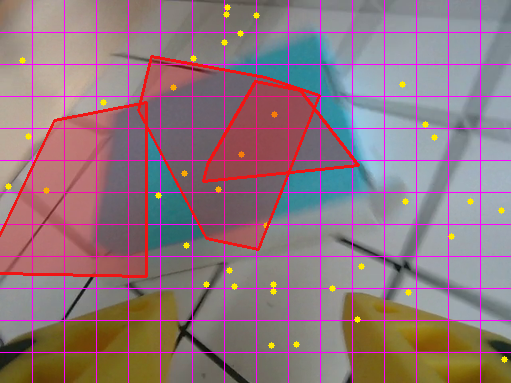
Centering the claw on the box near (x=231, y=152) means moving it 0.7 inches to the left and 0.0 inches up.
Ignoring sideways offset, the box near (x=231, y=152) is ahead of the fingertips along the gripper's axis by 5.5 inches.
